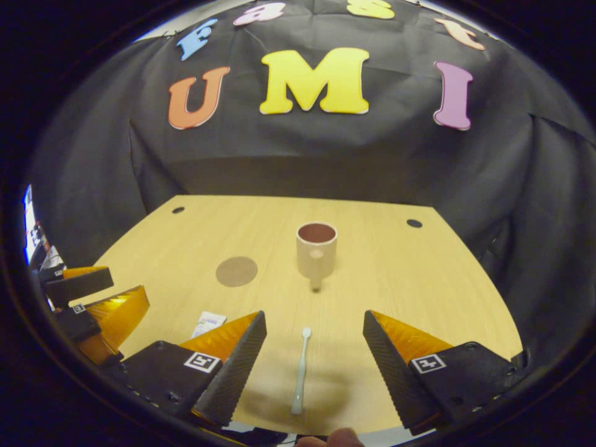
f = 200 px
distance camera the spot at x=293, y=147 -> 625 millimeters
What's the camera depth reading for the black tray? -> not found
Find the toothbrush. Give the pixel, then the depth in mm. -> x=300, y=371, 206 millimeters
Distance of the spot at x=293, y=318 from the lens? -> 298 millimeters
